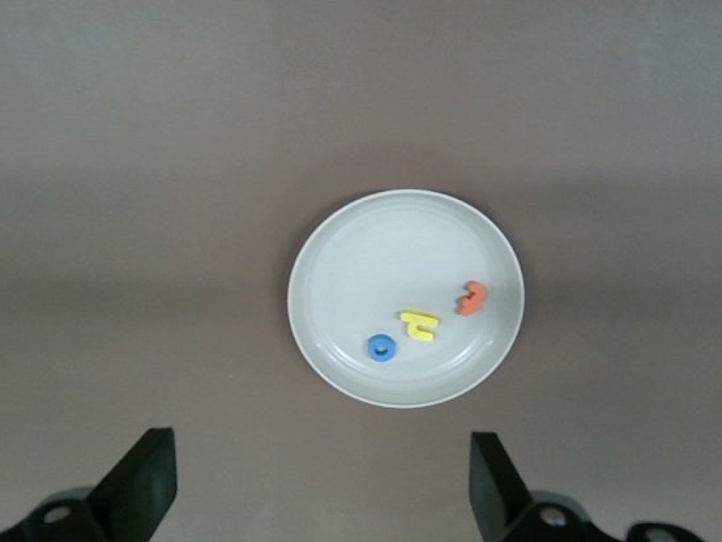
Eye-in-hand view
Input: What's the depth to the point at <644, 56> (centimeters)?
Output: About 38.2 centimeters from the camera.
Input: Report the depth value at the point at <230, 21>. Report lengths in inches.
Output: 15.0 inches.
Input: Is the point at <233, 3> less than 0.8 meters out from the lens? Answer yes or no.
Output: Yes
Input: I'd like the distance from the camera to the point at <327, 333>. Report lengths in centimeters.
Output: That's 45.7 centimeters.
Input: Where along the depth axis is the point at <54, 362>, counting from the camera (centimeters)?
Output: The point at <54, 362> sits about 48.0 centimeters away.
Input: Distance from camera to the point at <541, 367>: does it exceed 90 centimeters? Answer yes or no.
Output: No
